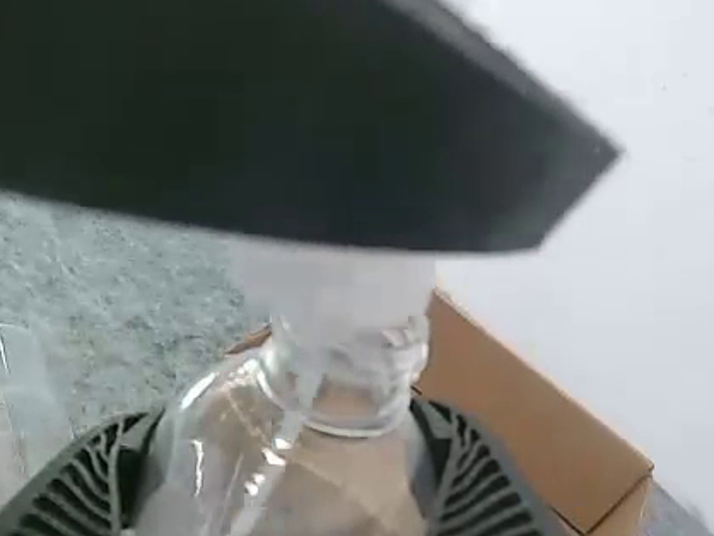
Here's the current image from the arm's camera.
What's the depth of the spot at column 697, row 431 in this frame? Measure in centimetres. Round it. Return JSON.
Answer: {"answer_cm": 50}
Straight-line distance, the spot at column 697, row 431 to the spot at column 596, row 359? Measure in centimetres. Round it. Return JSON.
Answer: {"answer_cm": 7}
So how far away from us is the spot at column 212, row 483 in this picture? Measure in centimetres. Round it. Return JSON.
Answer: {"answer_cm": 11}
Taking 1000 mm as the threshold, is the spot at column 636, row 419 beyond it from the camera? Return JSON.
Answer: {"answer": false}
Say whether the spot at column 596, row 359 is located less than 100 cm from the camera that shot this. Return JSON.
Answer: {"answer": true}
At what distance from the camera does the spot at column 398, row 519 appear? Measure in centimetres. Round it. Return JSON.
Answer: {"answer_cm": 11}
